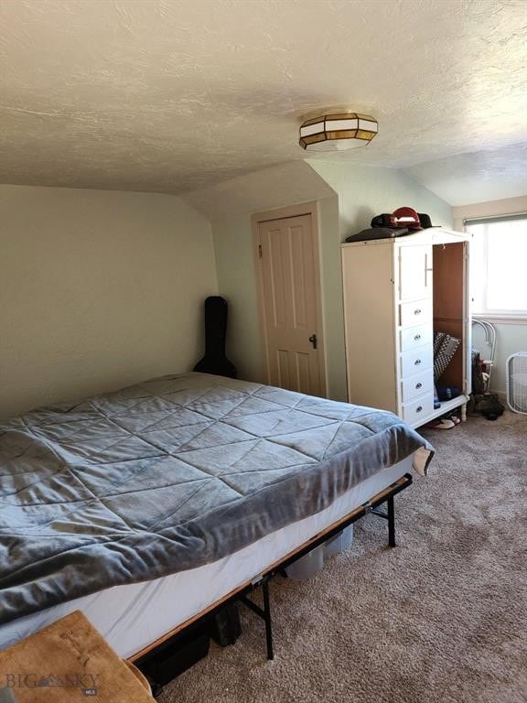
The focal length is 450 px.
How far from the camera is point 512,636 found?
179 cm

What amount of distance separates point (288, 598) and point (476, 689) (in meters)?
0.81

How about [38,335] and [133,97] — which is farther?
[38,335]

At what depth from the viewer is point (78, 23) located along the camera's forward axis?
120 cm

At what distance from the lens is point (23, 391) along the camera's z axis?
10.6ft

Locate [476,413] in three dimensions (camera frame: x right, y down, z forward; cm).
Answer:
(195, 57, 417)

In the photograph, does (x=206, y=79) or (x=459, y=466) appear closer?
(x=206, y=79)

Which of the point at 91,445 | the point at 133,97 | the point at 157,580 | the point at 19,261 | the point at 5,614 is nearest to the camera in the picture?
the point at 5,614

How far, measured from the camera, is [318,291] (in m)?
3.53

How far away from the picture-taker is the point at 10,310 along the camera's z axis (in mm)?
3125

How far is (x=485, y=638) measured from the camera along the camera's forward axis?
5.89 ft

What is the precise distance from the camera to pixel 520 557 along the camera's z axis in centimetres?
223

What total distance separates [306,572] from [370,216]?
2.57 meters

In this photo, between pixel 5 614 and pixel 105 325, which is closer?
pixel 5 614

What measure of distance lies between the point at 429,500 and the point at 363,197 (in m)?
2.20

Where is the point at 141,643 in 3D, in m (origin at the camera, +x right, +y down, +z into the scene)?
(-0.38, 0.90, 1.40)

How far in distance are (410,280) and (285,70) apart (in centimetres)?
197

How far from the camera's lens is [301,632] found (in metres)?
1.90

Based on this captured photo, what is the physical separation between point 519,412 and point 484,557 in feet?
7.36

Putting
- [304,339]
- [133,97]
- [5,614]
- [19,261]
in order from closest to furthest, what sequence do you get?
[5,614], [133,97], [19,261], [304,339]

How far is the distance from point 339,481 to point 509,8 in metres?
1.69

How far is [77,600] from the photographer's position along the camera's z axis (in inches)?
50.8

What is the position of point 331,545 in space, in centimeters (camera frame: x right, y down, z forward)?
(35, 98, 230)
